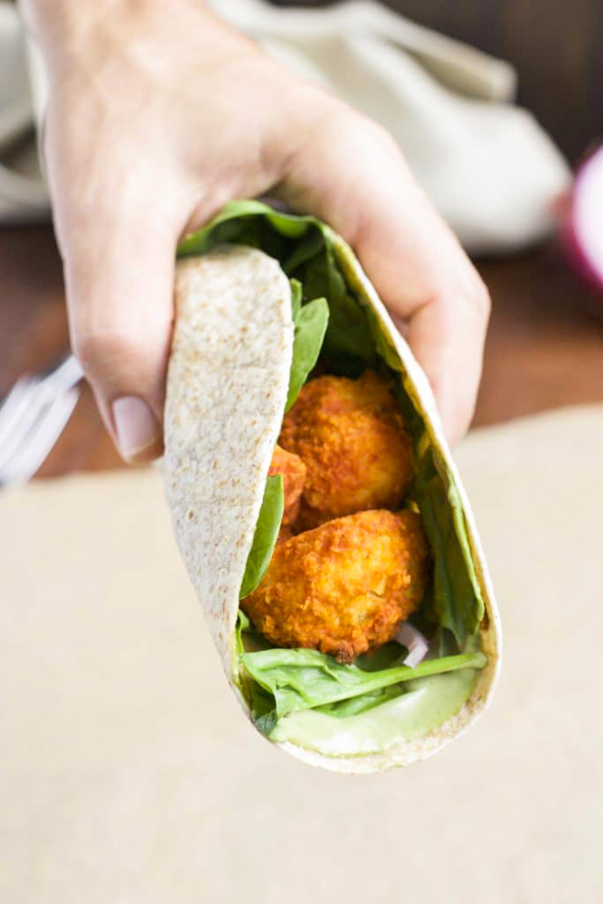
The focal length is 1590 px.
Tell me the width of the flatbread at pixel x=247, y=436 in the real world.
It measures about 73 mm.

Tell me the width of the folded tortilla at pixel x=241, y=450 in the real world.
It measures about 74 mm.

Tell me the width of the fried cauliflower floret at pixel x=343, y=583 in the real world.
It measures about 34 mm.

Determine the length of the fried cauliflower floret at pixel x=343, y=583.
Probably 49 mm.

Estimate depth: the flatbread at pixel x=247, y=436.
That's 404 mm.

